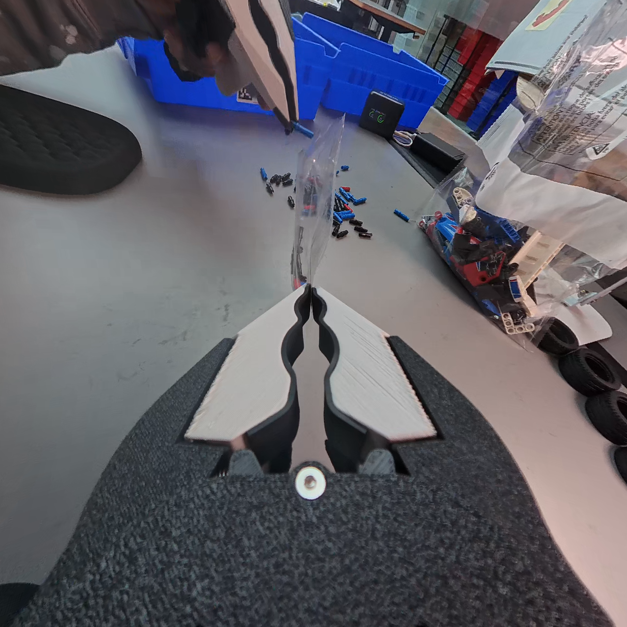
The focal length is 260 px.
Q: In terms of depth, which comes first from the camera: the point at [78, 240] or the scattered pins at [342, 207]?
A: point at [78, 240]
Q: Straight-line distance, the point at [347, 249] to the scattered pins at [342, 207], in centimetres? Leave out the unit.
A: 7.9
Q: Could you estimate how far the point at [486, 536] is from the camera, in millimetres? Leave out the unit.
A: 45
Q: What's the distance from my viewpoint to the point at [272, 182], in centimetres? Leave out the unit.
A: 32.6
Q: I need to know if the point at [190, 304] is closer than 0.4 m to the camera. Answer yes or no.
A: yes
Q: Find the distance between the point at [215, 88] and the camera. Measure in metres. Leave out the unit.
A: 0.377
